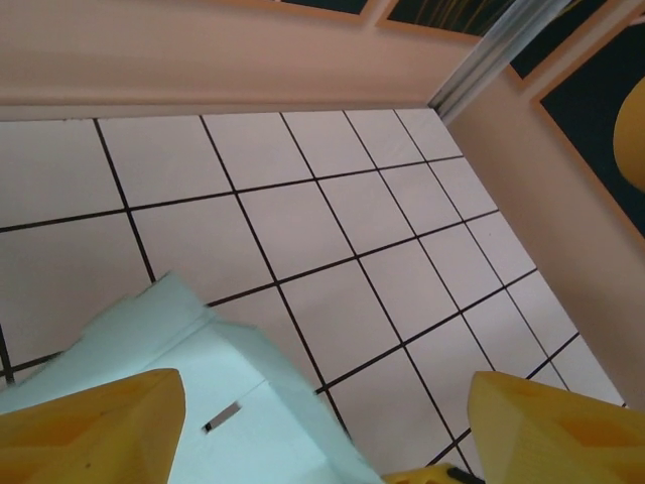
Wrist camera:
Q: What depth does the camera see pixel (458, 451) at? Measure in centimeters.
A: Roughly 36.7 cm.
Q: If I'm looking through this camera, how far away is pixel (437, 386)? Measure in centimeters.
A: Maybe 39.1 cm.
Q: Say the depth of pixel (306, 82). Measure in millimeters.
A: 494 mm.
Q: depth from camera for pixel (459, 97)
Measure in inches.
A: Its depth is about 26.0 in.
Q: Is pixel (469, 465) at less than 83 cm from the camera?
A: yes
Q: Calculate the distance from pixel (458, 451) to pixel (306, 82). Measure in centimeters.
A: It comes to 43.8 cm.
